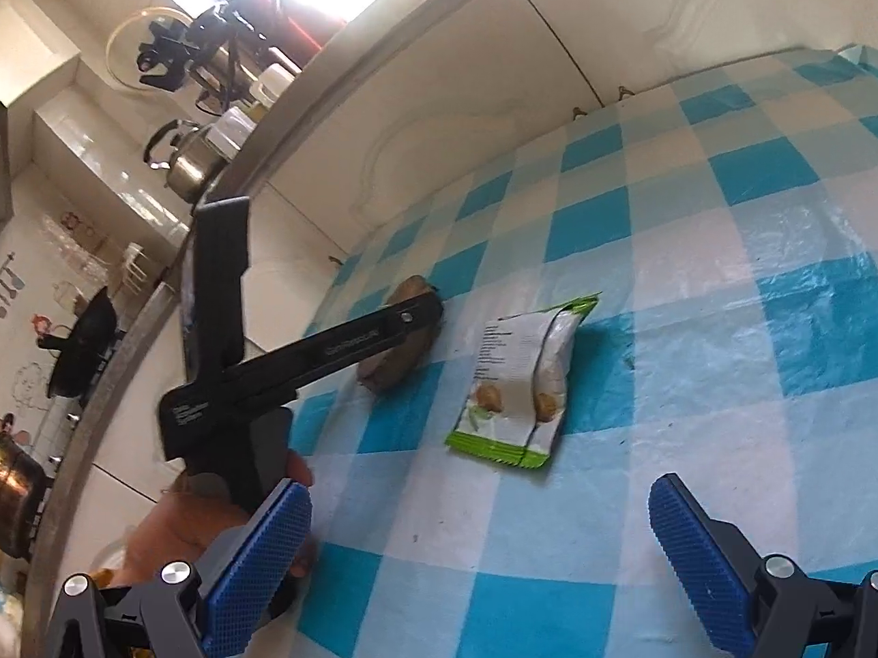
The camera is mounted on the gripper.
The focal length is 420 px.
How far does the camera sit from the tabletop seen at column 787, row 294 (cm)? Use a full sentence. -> The depth of the tabletop seen at column 787, row 294 is 13.2 centimeters.
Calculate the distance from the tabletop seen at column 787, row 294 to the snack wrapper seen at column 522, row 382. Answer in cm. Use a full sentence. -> The distance separating the tabletop seen at column 787, row 294 and the snack wrapper seen at column 522, row 382 is roughly 11.6 centimeters.
